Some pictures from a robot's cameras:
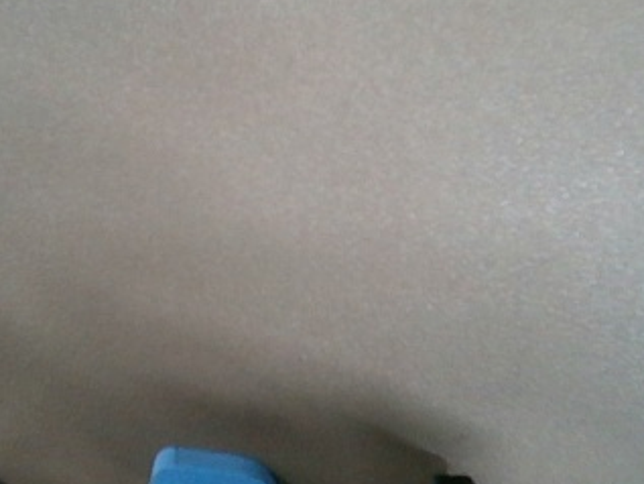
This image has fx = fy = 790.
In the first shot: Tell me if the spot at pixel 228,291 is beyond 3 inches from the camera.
yes
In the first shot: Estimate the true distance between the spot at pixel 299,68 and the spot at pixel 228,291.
1.6 inches
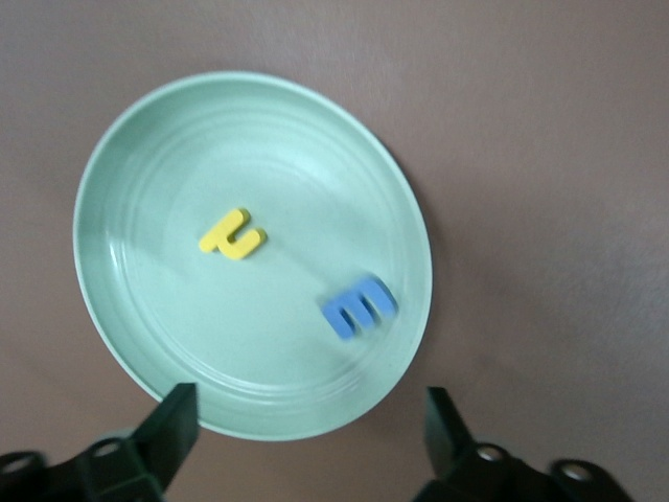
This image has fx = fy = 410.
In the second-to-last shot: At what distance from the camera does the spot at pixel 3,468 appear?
5.5 inches
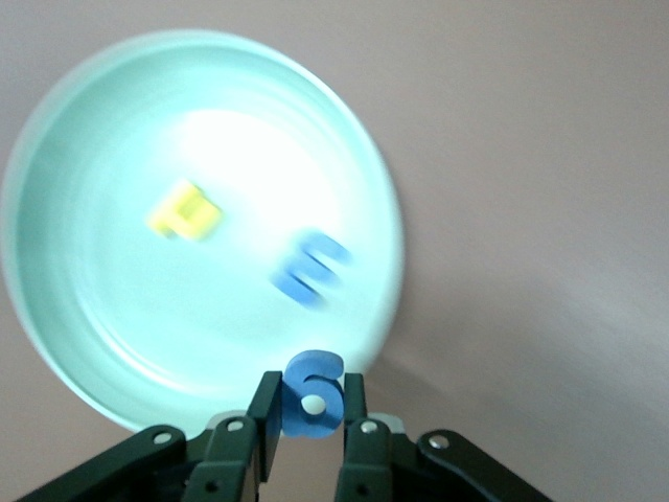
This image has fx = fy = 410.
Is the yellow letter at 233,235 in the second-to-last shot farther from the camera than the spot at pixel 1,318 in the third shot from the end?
yes
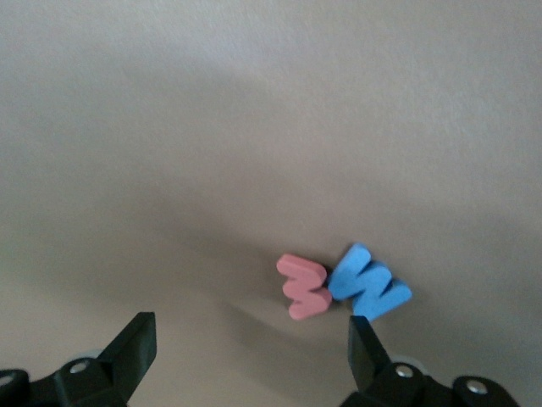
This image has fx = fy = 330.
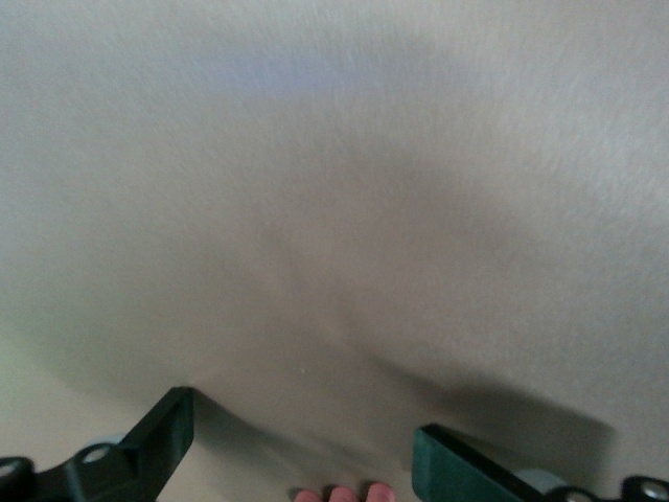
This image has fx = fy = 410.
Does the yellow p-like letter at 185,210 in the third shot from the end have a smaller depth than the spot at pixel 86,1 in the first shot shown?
no
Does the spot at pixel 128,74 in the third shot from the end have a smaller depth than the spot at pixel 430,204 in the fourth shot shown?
no
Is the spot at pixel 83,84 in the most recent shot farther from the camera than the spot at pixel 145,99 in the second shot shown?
no
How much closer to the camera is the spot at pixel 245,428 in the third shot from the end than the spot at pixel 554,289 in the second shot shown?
3.6 inches
